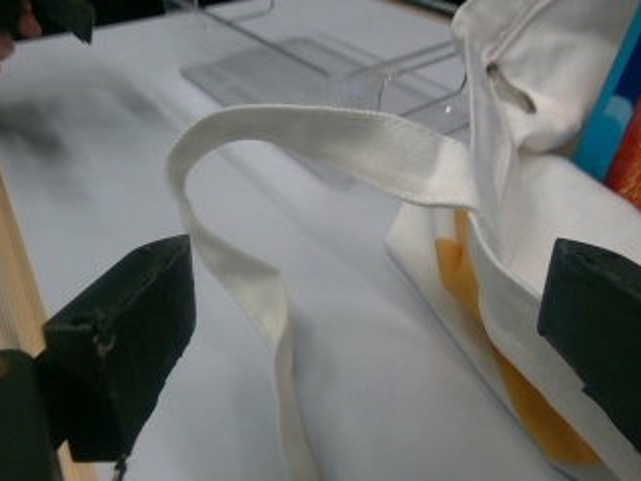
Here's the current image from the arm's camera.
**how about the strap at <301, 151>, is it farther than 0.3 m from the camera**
No.

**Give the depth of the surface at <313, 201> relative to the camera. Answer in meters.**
0.287 m.

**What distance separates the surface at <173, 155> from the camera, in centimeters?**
14.6 cm.

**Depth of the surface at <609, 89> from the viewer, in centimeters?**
19.3 cm.

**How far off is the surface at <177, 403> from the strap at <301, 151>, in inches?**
4.8 in.

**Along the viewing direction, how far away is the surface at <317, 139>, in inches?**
5.4 in.

